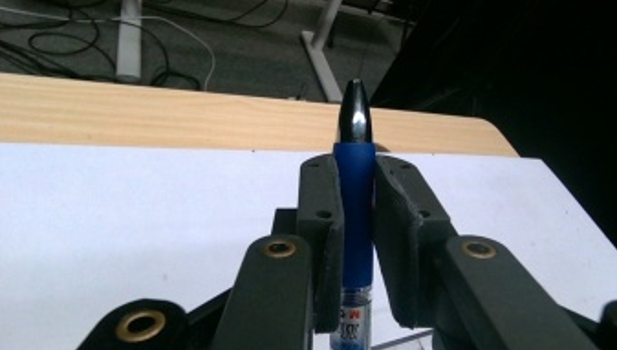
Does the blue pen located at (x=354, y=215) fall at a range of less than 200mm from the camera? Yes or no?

yes

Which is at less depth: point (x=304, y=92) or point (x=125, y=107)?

point (x=125, y=107)

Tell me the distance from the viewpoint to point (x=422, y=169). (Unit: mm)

about 404mm

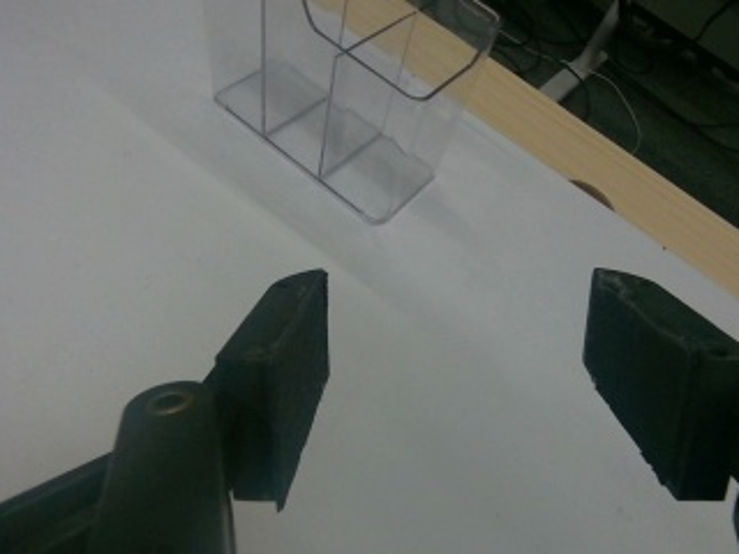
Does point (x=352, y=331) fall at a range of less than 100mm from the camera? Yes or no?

no

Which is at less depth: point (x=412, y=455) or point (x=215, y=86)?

point (x=412, y=455)

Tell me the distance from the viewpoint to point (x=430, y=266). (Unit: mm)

about 265mm

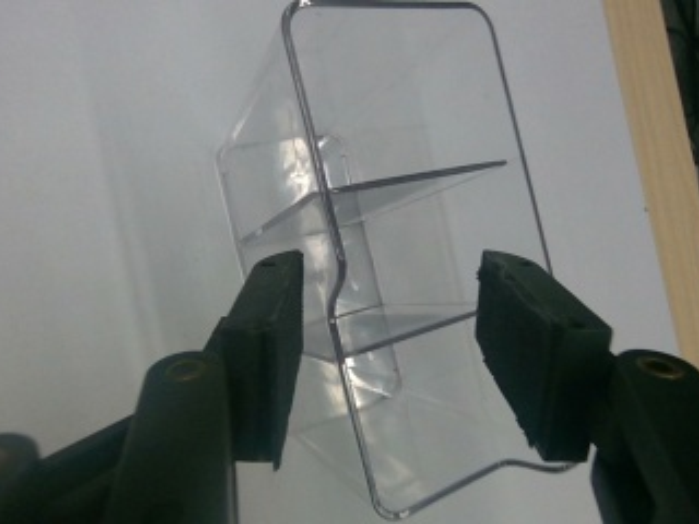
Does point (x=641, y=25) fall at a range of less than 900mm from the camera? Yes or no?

yes

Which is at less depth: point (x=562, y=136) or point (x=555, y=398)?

point (x=555, y=398)

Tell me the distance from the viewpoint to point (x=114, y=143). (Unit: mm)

about 182mm

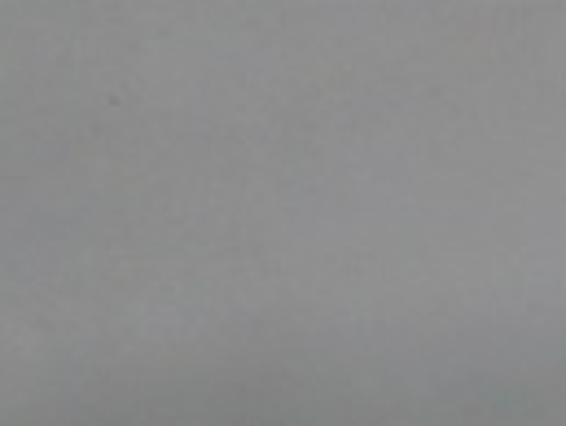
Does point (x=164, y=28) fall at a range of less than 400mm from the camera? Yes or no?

yes

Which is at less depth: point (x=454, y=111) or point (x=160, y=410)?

point (x=160, y=410)

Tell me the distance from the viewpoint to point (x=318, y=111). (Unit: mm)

about 240mm

